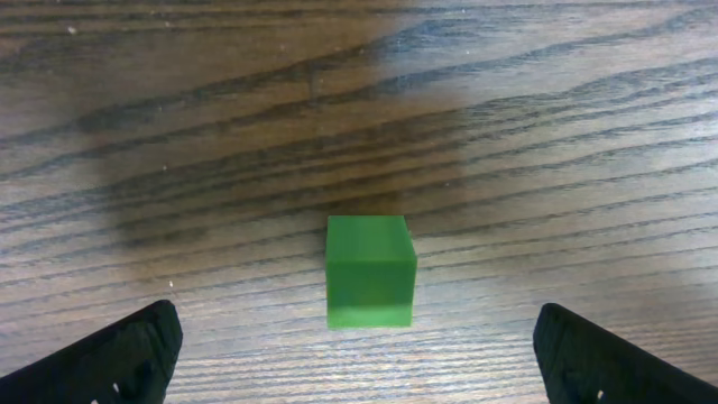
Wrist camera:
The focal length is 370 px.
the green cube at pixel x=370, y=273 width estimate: 2.5 cm
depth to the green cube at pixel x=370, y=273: 10.4 cm
